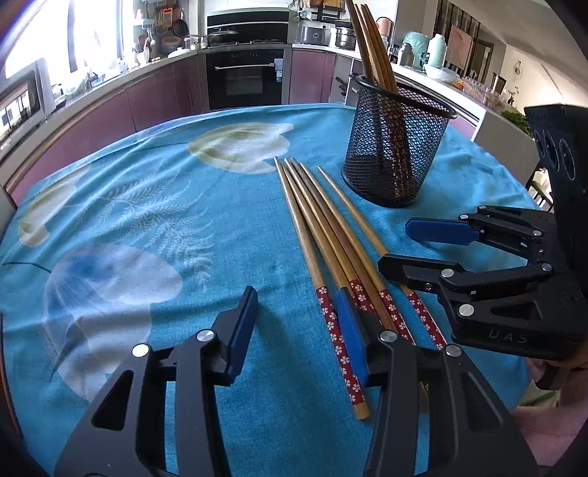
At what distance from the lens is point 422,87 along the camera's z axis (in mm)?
661

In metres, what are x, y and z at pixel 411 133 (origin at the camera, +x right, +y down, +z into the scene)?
(0.085, -0.076, 0.139)

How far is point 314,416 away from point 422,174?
198 millimetres

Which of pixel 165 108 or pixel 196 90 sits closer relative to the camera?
pixel 165 108

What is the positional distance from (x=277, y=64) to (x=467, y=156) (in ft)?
7.009

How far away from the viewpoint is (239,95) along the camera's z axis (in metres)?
1.942

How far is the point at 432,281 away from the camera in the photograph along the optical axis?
0.102 metres

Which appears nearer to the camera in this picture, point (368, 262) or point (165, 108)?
point (368, 262)

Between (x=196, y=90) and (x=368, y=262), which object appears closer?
(x=368, y=262)

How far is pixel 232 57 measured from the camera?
1.590 meters

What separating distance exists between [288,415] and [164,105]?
1606 mm

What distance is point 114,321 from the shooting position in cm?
10.2

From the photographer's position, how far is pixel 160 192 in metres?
0.182

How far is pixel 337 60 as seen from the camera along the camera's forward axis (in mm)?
1532

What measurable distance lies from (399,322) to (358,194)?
0.120 m

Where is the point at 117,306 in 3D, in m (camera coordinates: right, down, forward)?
(-0.118, 0.046, 0.109)

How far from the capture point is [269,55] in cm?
163.7

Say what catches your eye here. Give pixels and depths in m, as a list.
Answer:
- bench [154, 205]: 0.170 m
- loose chopsticks [327, 233]: 0.158 m
